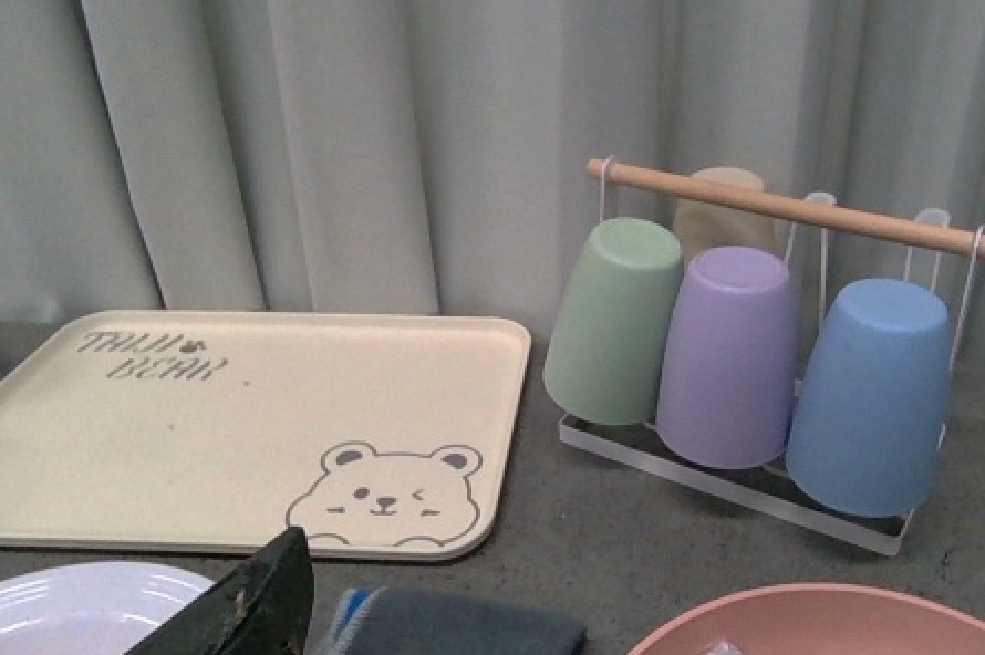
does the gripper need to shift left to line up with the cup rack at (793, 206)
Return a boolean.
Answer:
false
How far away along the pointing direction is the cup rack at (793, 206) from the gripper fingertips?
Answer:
Looks like 41.5 cm.
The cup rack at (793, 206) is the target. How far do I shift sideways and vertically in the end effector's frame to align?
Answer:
It's 11.4 cm right and 11.4 cm down in the gripper's frame.
